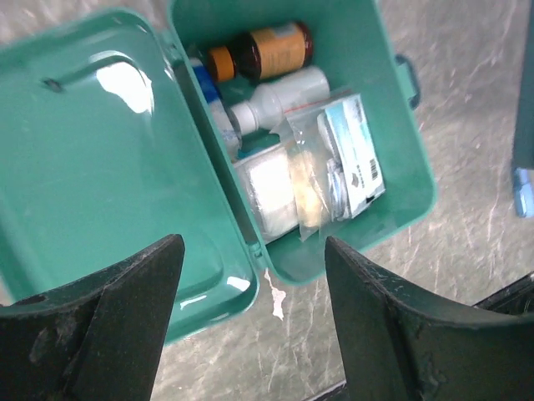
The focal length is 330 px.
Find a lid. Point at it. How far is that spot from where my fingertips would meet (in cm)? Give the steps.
Where the fingertips would meet: at (268, 244), depth ≈ 14.9 cm
Lid: at (219, 66), depth ≈ 29.5 cm
Ahead = object depth - fingertip depth = 29.5 - 14.9 = 14.6 cm
Right of the fingertips ≈ -4.3 cm
Down from the fingertips ≈ -14.2 cm
Distance = sqrt(ahead^2 + right^2 + down^2) = sqrt(14.6^2 + (-4.3)^2 + (-14.2)^2) = 20.8 cm
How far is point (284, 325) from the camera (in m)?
0.366
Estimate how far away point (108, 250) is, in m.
0.235
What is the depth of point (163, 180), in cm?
23.2
